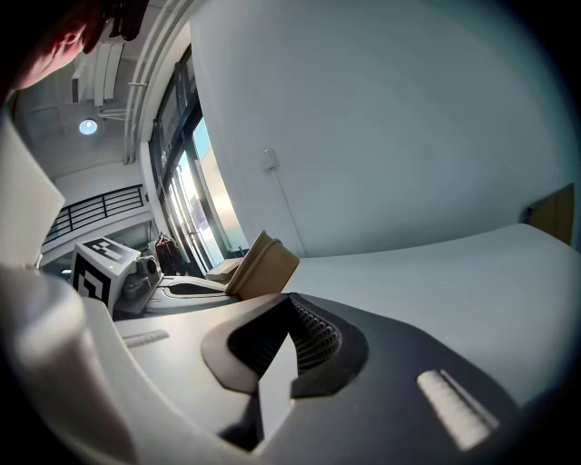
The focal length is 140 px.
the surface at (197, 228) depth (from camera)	203cm
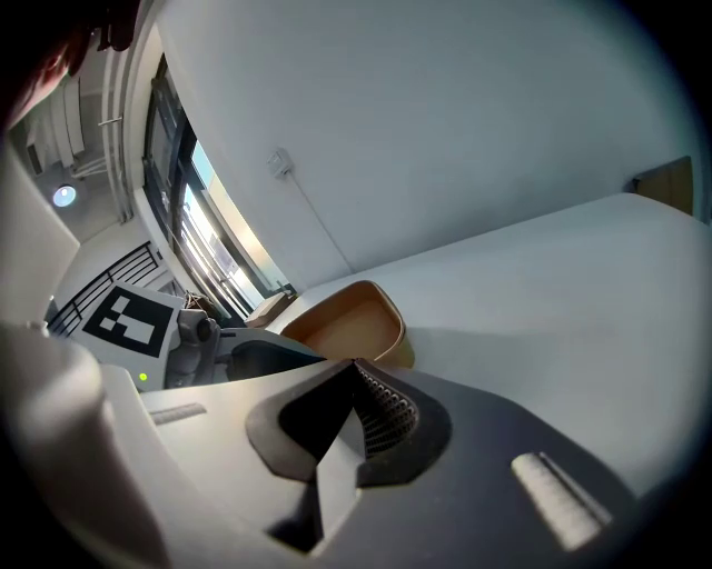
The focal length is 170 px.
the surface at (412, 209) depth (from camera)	45cm
